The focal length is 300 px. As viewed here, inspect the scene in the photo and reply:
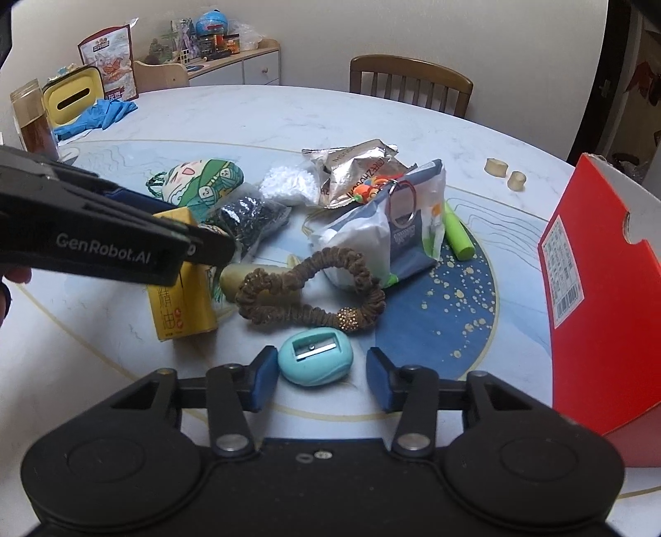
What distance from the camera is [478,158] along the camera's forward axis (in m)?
0.37

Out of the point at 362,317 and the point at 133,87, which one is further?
the point at 133,87

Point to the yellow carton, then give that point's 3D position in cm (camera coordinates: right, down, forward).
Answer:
(182,302), at (-7.6, 1.1, 15.4)

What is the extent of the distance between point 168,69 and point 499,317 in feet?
2.97

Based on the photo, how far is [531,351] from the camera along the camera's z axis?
17.7 cm

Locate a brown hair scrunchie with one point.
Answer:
(310, 289)

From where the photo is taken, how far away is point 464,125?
1.506 ft

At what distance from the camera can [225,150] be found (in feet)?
1.14

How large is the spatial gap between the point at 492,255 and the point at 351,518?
0.25 m

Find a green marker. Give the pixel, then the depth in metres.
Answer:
[457, 236], 0.230 metres

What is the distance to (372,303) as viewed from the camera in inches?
6.86

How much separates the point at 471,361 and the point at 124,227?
0.19 metres

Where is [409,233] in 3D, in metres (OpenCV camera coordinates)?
(0.058, -0.033, 0.202)

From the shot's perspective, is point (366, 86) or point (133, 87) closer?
point (133, 87)

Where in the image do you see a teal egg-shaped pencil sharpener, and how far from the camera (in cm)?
(314,362), 15.2 cm

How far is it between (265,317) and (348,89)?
123.3 centimetres

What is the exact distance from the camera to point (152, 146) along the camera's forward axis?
37.0 cm

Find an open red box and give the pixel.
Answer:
(599,289)

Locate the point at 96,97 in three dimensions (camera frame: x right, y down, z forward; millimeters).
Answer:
(-576, -467, 507)

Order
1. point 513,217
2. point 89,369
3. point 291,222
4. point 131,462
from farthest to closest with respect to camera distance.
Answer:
point 513,217
point 291,222
point 89,369
point 131,462

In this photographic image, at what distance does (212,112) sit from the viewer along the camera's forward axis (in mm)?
455

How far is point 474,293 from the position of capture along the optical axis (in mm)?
210
